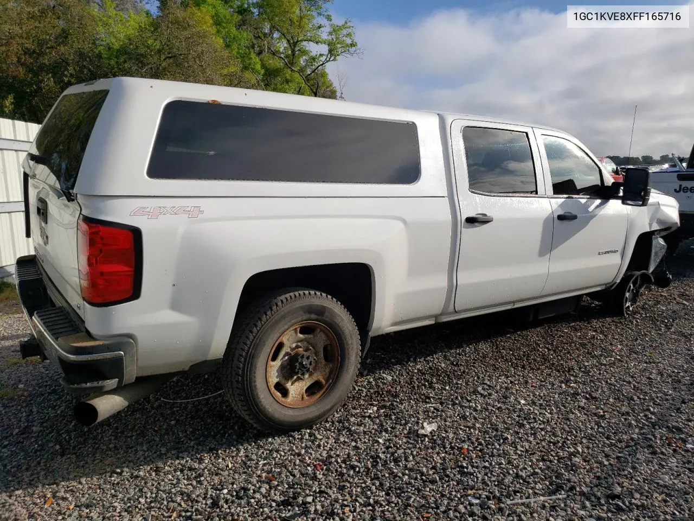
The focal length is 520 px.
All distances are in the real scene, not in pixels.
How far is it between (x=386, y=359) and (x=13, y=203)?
215 inches

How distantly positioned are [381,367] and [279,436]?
125 cm

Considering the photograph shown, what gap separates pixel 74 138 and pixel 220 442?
1.91 m

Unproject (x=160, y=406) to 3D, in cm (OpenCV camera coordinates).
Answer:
(-124, 97, 347)

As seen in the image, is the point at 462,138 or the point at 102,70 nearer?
the point at 462,138

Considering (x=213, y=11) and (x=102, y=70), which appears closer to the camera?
(x=102, y=70)

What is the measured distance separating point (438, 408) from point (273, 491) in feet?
4.34

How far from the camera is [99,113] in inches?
103

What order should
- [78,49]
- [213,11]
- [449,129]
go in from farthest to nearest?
[213,11] > [78,49] > [449,129]

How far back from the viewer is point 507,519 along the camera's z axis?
243cm

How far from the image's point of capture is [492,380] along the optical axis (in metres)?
3.94

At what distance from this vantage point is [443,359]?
4305mm

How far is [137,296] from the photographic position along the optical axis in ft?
8.15

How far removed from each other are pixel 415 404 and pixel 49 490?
2.17 meters

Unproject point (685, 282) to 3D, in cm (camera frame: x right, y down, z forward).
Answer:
(465, 30, 717)

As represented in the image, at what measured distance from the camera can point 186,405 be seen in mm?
3488

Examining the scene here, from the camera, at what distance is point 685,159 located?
12578 mm

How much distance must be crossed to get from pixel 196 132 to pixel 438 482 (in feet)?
7.23

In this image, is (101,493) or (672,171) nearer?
(101,493)

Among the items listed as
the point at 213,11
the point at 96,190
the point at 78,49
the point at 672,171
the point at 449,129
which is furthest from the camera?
the point at 213,11

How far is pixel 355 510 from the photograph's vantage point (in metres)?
2.48

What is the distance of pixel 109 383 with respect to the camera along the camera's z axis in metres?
2.51

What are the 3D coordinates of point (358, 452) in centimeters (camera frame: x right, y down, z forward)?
(7, 109, 296)
